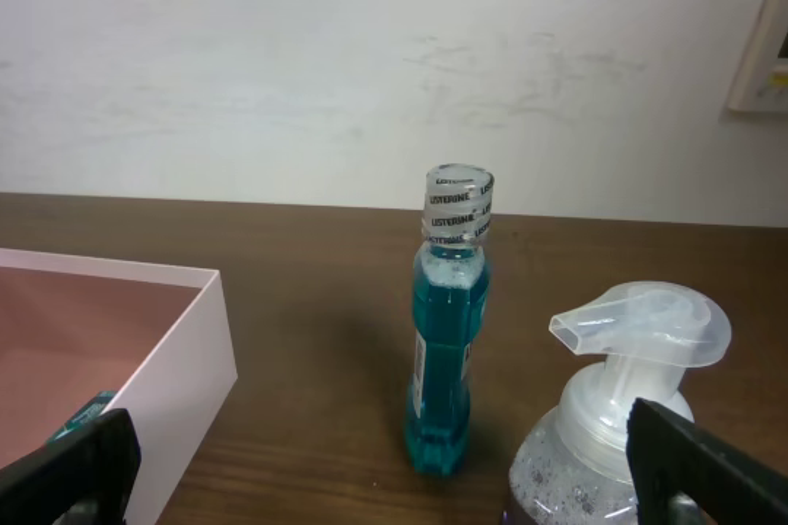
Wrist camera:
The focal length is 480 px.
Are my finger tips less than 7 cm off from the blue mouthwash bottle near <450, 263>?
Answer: No.
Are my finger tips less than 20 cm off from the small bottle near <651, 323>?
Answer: Yes.
